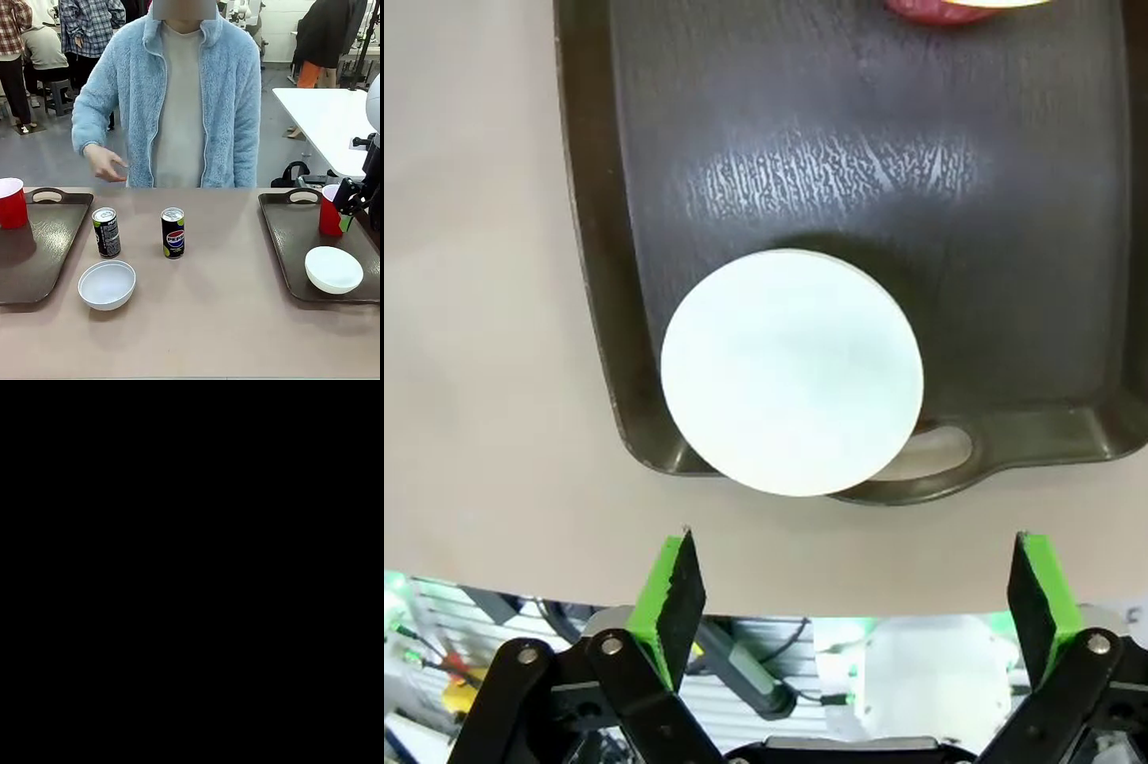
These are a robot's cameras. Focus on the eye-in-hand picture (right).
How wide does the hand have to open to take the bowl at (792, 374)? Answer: 11.2 cm wide.
